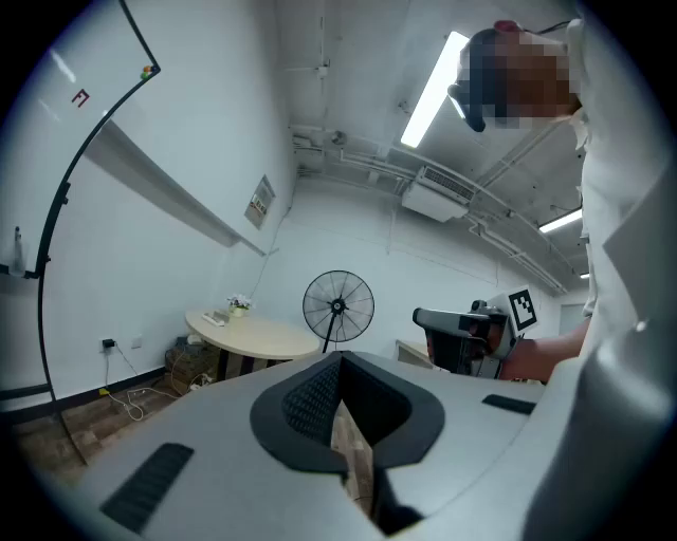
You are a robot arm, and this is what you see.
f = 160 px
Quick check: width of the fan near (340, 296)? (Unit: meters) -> Around 0.77 meters.
